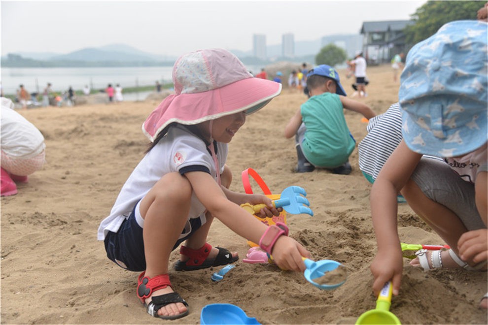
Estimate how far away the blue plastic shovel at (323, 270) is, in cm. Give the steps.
Edge pixels: (303, 274), (346, 274)
Real size ≈ 13.5 cm
Size in pixels = 346 - 303 = 43 px
Focal length ≈ 430 px
Distance = focal length * real size / size in pixels = 430 * 13.5 / 43 = 135.0 cm
